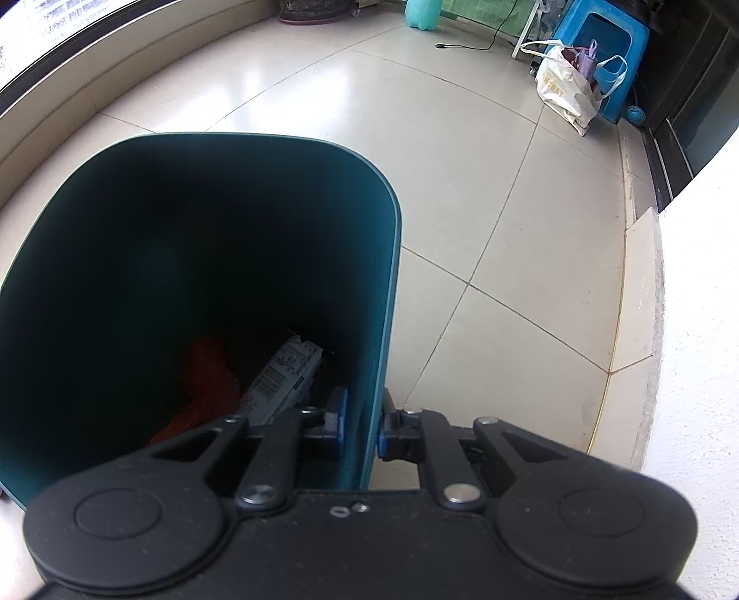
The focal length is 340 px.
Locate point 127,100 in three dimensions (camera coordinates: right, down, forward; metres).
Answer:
(-0.692, -0.622, 0.656)

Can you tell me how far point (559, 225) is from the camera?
57.0 cm

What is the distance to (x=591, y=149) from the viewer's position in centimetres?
72.9

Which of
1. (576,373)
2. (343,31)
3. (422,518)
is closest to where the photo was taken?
(422,518)

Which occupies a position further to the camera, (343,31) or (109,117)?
(343,31)

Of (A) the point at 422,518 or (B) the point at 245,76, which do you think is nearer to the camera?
(A) the point at 422,518

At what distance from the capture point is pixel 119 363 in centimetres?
23.3

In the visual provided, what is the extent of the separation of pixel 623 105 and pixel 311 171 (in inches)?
52.93

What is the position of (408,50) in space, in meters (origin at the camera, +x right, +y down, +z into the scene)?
(0.131, -0.853, 0.849)

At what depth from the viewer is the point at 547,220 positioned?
1.873 feet

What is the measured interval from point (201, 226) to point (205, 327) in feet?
0.51

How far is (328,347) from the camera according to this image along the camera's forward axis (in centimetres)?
35.8

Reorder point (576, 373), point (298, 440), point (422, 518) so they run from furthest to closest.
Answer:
point (576, 373)
point (298, 440)
point (422, 518)

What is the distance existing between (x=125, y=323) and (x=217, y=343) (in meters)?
0.13

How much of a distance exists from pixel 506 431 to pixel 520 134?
0.85 metres

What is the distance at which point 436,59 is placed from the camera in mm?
836

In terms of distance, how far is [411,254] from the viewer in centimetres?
50.3

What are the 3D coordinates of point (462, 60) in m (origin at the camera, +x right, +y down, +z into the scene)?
(0.310, -0.836, 0.860)

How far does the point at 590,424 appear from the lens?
0.41m

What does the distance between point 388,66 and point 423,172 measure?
48.1cm

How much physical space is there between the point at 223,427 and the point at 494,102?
98.1cm

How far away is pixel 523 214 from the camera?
568 millimetres
